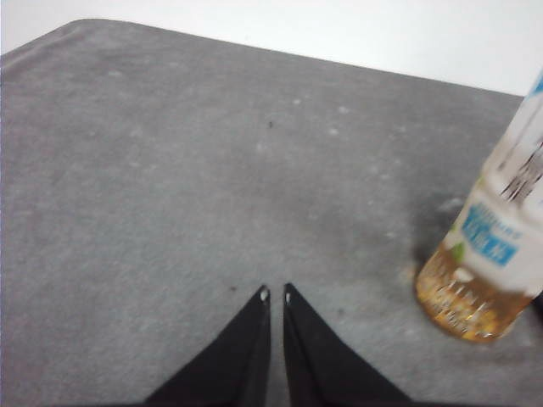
Along the camera's viewing axis, pixel (x=193, y=181) is 34.4 centimetres out.
The range from the camera to pixel (x=82, y=194) is 30.7 centimetres.
The nearer to the camera, of the pale bottle at (x=492, y=254) and pixel (x=321, y=306), is the pale bottle at (x=492, y=254).
Depth comparison of pixel (x=239, y=375) and pixel (x=71, y=377): the farther is pixel (x=71, y=377).
Pixel (x=60, y=222) lies at roughly 28.1 centimetres from the camera.
Pixel (x=195, y=134) lies at a distance from the pale bottle at (x=492, y=254) of about 30.0 centimetres.
Pixel (x=195, y=134) has a depth from the camera of 40.6 centimetres.
The straight-line distance between pixel (x=82, y=194) and pixel (x=193, y=181) is 8.9 centimetres.
